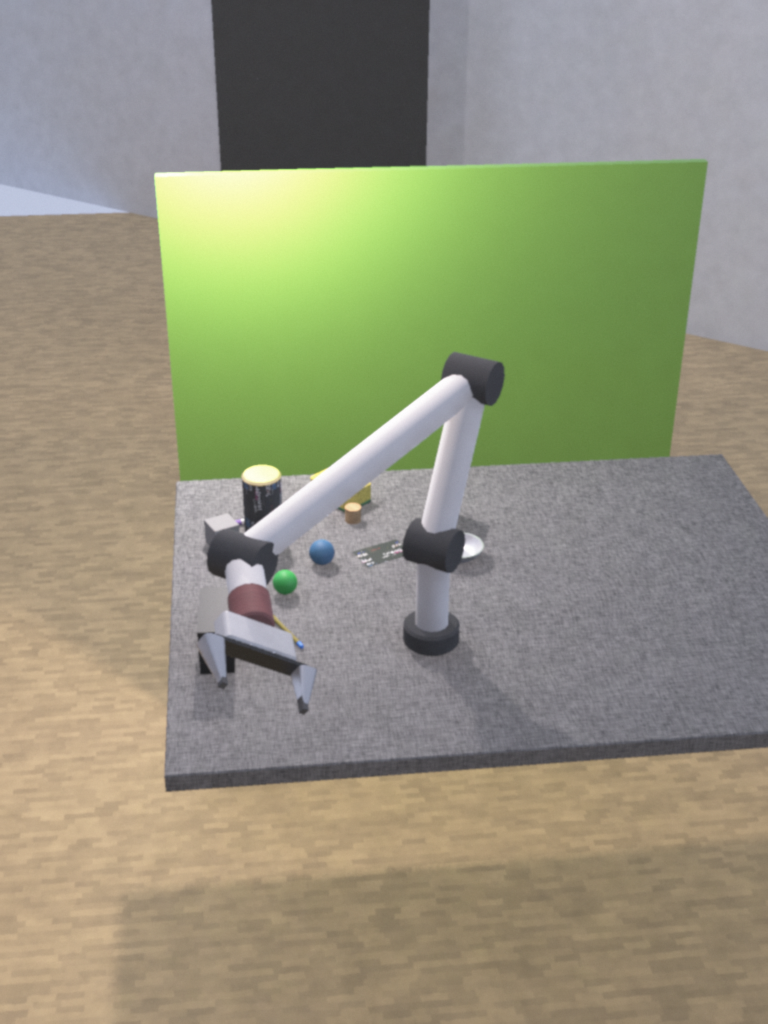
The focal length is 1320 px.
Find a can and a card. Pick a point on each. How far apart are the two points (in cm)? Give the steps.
Can: at (260, 493), depth: about 219.8 cm
Card: at (380, 553), depth: about 222.9 cm
Difference in the image plane: about 22.4 cm
Depth difference = 222.9 - 219.8 = 3.1 cm
Distance = sqrt(difference in the image plane^2 + depth difference^2) = sqrt(22.4^2 + 3.1^2) = 22.6 cm
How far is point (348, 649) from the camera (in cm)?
199.6
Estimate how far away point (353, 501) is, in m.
2.341
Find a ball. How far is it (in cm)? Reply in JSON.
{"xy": [285, 582], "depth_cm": 209.7}
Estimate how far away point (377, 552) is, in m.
2.232
